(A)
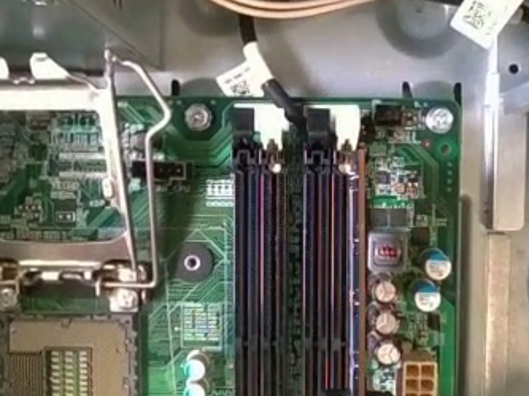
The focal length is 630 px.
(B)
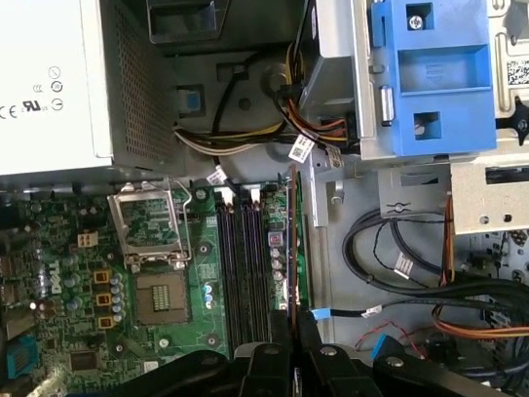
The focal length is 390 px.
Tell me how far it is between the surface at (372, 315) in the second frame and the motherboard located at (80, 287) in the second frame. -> Looks like 23.7 centimeters.
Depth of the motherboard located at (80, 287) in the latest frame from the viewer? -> Roughly 30.6 centimeters from the viewpoint.
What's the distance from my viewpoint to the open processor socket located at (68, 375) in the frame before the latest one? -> 19.3 centimeters.
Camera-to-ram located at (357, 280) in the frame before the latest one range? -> Maybe 17.9 centimeters.
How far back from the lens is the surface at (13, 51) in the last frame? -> The depth is 16.2 centimeters.
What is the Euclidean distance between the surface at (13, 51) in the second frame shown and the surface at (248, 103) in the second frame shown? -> ~17.9 centimeters
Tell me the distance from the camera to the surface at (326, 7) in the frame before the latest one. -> I'd estimate 19.1 centimeters.
